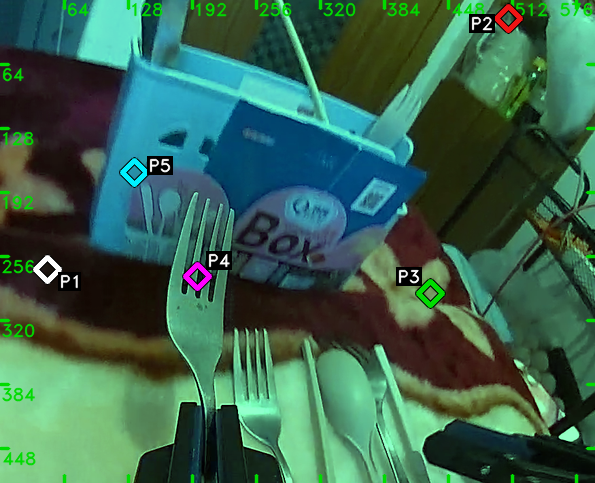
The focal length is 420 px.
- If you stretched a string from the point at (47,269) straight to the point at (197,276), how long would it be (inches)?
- 3.8 inches
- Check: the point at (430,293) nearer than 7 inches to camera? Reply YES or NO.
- NO
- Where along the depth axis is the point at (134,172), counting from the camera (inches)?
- 7.5 inches
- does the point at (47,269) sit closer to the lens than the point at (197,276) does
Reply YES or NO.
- NO
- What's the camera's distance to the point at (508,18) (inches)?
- 42.7 inches
